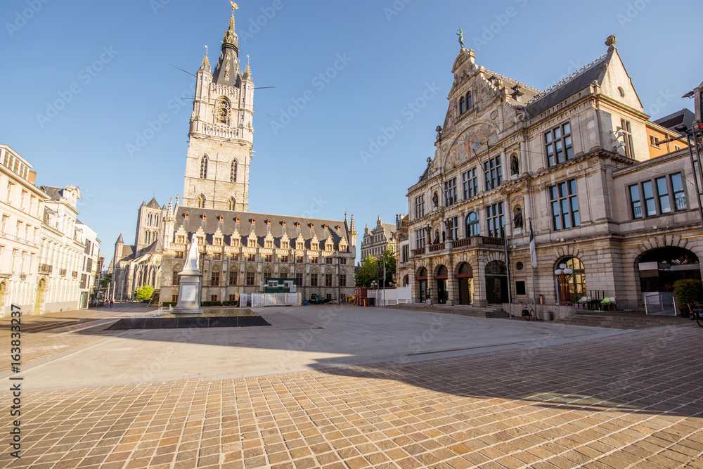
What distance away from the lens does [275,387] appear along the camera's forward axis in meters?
5.77

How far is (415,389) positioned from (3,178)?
35.6 meters

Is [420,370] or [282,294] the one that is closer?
[420,370]

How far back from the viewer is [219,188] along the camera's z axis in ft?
257

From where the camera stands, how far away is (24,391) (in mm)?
5621

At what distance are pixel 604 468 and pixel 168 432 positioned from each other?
4.72m

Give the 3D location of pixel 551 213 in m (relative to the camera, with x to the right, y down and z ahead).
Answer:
(16.75, -1.77, 26.73)

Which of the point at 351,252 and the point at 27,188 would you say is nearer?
the point at 27,188

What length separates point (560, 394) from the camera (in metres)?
5.25

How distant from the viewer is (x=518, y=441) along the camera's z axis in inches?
142

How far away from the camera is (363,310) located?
114ft

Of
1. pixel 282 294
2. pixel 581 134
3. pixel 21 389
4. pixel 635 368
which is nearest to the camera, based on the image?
pixel 21 389

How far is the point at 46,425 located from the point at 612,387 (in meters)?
8.63

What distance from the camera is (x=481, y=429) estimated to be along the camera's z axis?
3.95 m

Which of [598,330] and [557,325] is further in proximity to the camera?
[557,325]

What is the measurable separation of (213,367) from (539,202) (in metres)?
28.8

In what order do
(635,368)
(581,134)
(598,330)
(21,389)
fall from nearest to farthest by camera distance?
(21,389) → (635,368) → (598,330) → (581,134)

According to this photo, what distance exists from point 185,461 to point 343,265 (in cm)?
6652

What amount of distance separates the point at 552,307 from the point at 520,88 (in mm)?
26798

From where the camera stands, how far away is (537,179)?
27781mm

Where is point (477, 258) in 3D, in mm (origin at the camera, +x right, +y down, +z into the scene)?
(11517, 2181, 29141)

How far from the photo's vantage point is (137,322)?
18.1m

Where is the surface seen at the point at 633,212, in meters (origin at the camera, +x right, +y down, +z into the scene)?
(19.48, -1.51, 22.09)
